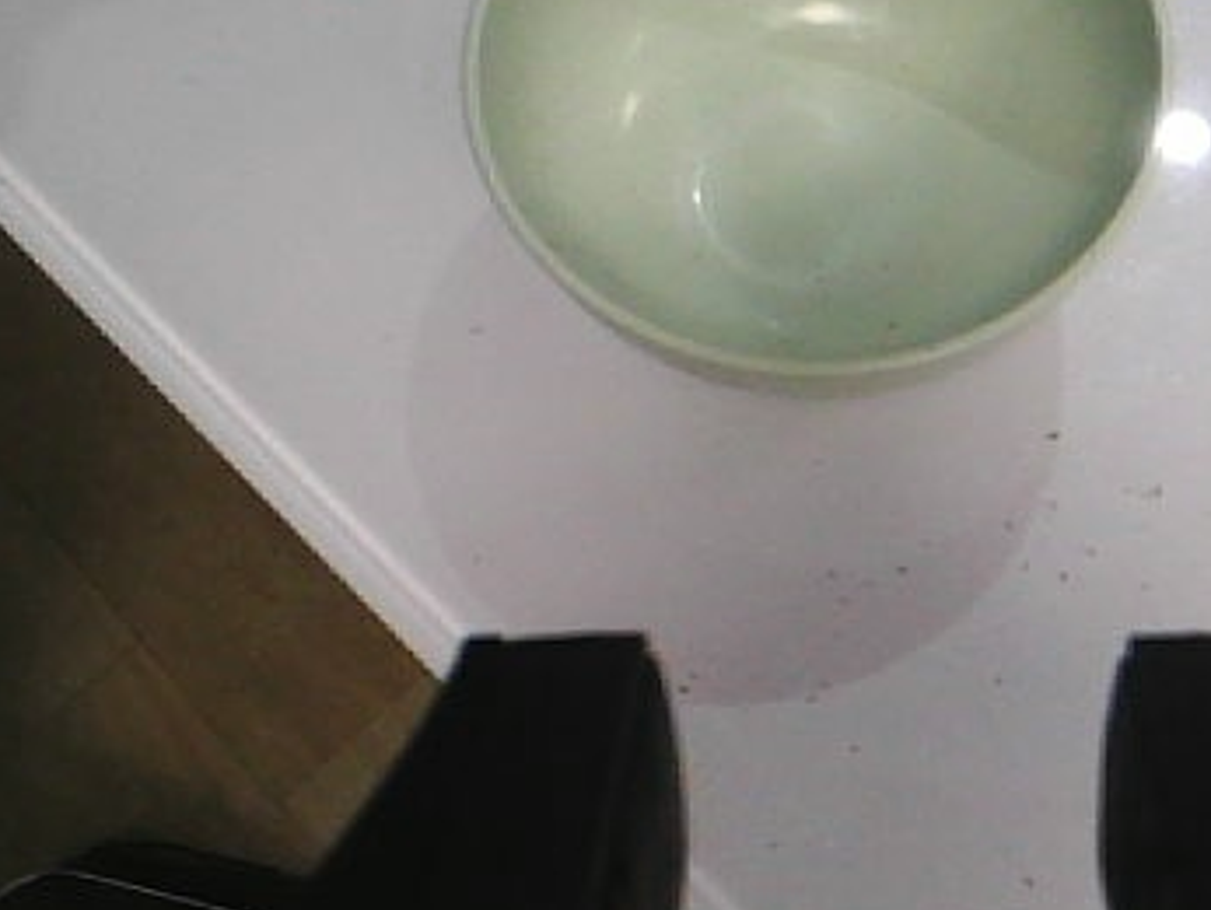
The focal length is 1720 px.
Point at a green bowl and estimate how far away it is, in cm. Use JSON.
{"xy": [817, 47], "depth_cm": 37.8}
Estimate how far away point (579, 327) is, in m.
0.367
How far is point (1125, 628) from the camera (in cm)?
34.2
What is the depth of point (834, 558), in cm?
34.6
